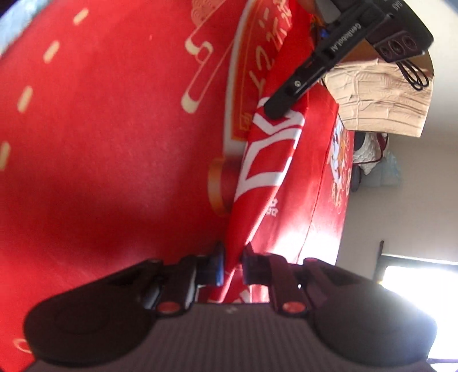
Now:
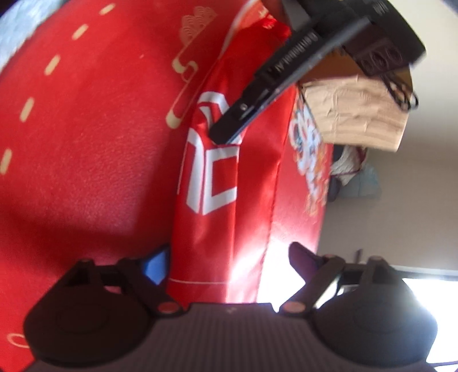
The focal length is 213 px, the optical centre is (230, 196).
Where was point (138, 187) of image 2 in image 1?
[153, 177]
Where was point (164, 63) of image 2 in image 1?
[176, 44]
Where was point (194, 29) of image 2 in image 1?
[206, 10]
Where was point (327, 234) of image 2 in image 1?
[349, 225]
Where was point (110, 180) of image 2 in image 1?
[121, 171]
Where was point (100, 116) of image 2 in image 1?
[107, 101]
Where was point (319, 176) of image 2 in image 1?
[342, 164]
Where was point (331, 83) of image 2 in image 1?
[351, 68]
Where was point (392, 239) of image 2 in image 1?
[414, 230]
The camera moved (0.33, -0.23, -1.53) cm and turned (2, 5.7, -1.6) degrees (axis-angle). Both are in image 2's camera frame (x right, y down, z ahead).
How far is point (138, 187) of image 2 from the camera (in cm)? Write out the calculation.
Same point in image 1: (153, 177)
Lens distortion: too large to triangulate
Estimated depth ≈ 12.7 cm
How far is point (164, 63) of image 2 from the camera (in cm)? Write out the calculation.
Same point in image 1: (176, 44)
Lens distortion: too large to triangulate
Estimated depth ≈ 12.7 cm
